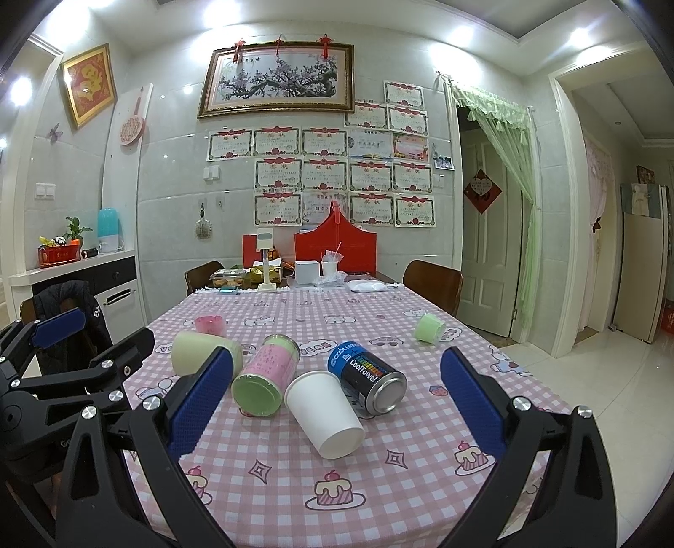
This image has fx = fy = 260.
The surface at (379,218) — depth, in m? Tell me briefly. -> In this image, the depth of the surface at (379,218) is roughly 1.515 metres.
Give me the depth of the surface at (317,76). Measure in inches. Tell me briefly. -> In camera coordinates, the surface at (317,76) has a depth of 50.5 inches.
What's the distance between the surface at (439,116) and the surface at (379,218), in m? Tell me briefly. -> Taking depth into account, the surface at (439,116) and the surface at (379,218) are 0.875 metres apart.
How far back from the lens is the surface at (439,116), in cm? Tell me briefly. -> The surface at (439,116) has a depth from the camera of 143.5 centimetres.
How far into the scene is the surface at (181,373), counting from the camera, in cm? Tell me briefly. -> Relative to the camera, the surface at (181,373) sits at a depth of 33.9 centimetres.
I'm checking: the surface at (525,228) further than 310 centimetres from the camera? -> no
